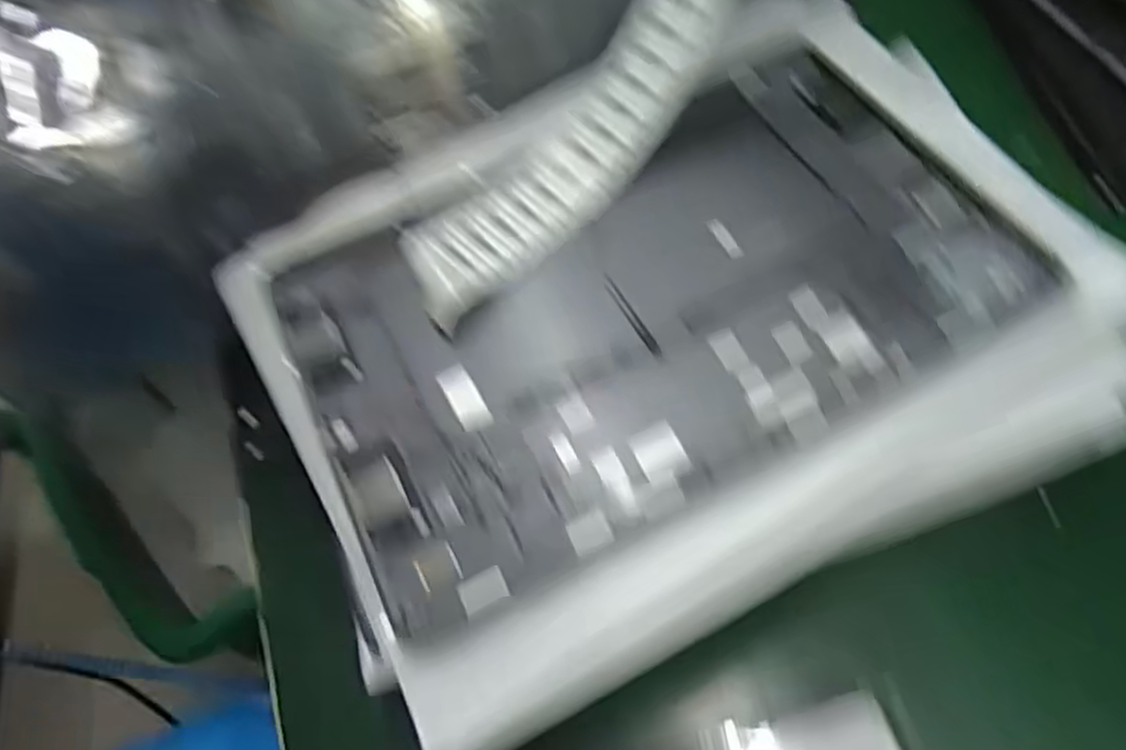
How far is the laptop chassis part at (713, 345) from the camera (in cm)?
28.9
